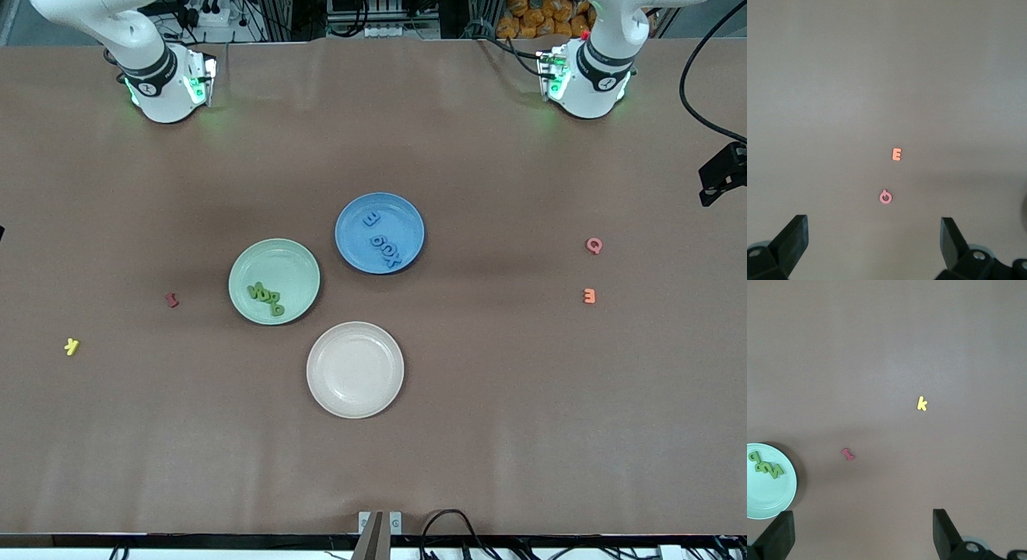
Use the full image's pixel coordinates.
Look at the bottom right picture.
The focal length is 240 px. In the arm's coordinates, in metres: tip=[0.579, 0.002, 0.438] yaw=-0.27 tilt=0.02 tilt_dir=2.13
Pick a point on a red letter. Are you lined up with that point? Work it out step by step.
Red letter: pixel (848, 454)
Spot straight below the gripper: (876, 433)
Gap right in the picture ≈ -0.072 m
Gap up in the picture ≈ -0.053 m
Picture right, in the arm's axes = (cos(yaw), sin(yaw)) = (cos(-0.27), sin(-0.27)) = (0.964, -0.267)
Picture up, in the arm's axes = (-sin(yaw), cos(yaw)) = (0.267, 0.964)
Move = gap right × picture right + gap up × picture up = -0.072 × (0.964, -0.267) + (-0.053) × (0.267, 0.964) = (-0.084, -0.032) m
Target = tip + move = (0.579, 0.002) + (-0.084, -0.032) = (0.495, -0.030) m
Length of the move = √((-0.084)² + (-0.032)²) = 0.090 m
Lined up (within 0.02 m)? 0.090 ≥ 0.02, so no
